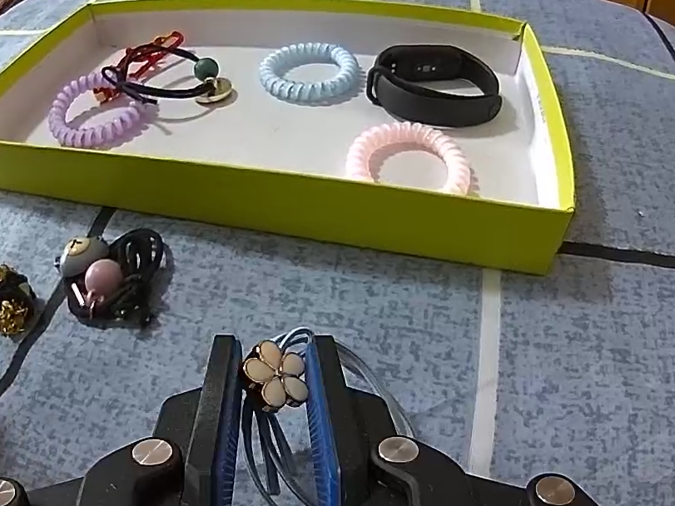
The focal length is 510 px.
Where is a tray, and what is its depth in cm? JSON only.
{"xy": [293, 181], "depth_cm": 16.7}
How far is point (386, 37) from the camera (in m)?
0.268
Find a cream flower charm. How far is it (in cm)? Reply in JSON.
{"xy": [274, 373], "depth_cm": 11.0}
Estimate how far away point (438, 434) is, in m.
0.134
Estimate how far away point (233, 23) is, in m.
0.291
